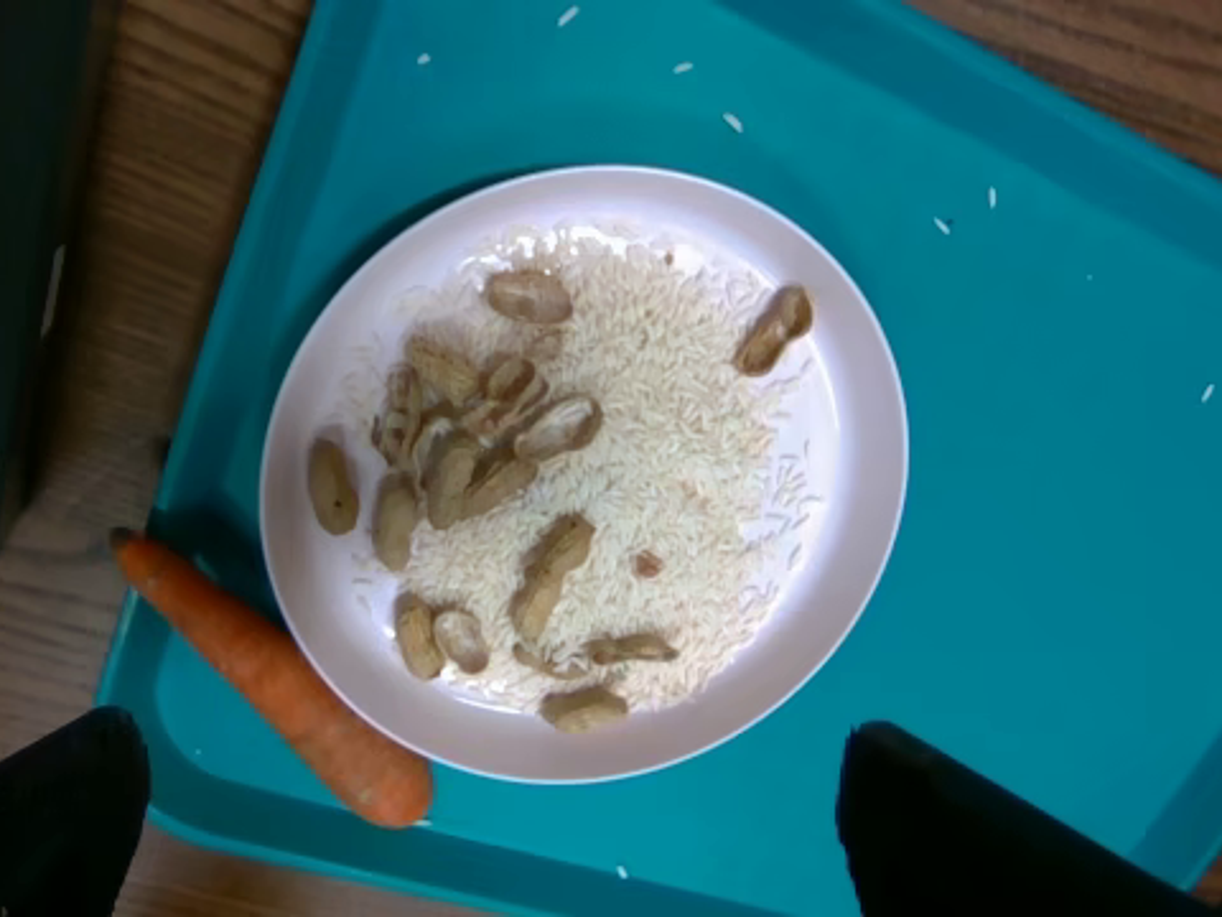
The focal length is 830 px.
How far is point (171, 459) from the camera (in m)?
0.221
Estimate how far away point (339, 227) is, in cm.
22.0
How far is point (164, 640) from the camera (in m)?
0.251
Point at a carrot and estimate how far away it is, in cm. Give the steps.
Location: (372, 773)
Endpoints: (110, 533), (422, 815)
Span in the image = sqrt((422 - 110)^2 + (815 - 533)^2) = 421 px
Physical span ≈ 12.5 cm
Depth = focal length * physical span / span in the image = 830 * 12.5 / 421 = 24.6 cm
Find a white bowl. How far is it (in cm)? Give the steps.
Location: (497, 742)
Endpoints: (263, 473), (905, 473)
Span in the image = 905 - 263 = 642 px
Physical span ≈ 18.4 cm
Depth = focal length * physical span / span in the image = 830 * 18.4 / 642 = 23.8 cm
